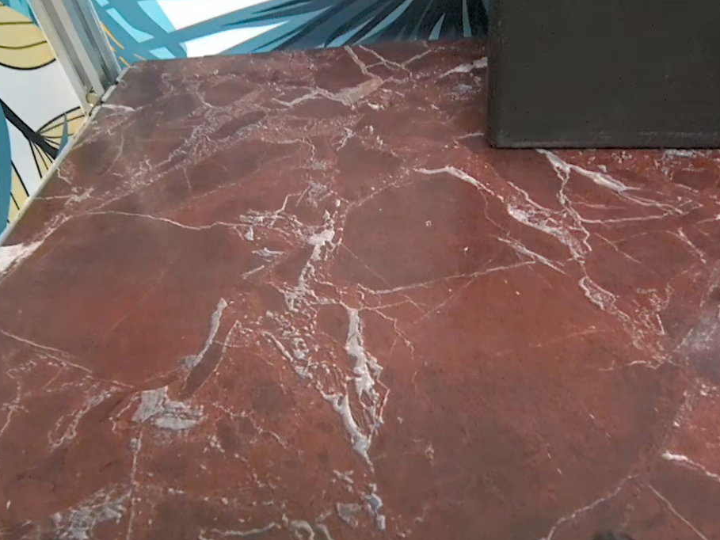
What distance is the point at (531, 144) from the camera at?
roughly 29.5 centimetres

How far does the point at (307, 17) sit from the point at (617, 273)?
roughly 30.6 centimetres

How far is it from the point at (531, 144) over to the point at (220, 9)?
roughly 27.9 centimetres

